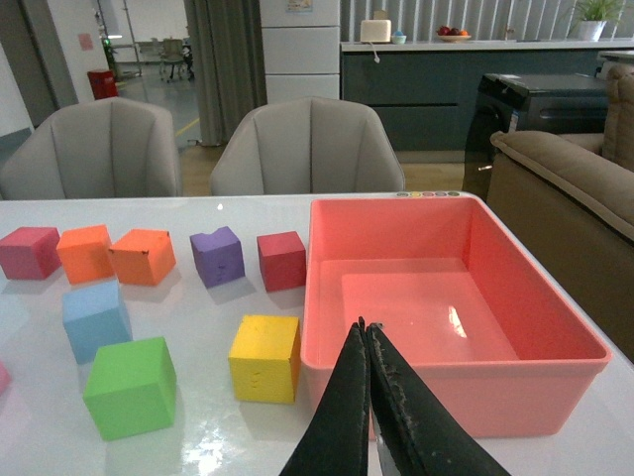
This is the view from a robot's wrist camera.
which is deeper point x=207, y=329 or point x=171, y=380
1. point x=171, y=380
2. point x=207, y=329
2.
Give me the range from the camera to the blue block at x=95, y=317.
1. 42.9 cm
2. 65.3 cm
1.
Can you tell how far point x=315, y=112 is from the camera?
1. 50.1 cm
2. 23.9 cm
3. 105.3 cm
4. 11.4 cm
3.
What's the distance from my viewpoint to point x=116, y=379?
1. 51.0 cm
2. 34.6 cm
2.
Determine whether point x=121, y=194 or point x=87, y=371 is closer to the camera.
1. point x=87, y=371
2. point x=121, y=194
1.
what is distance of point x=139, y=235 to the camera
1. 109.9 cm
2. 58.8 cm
2.
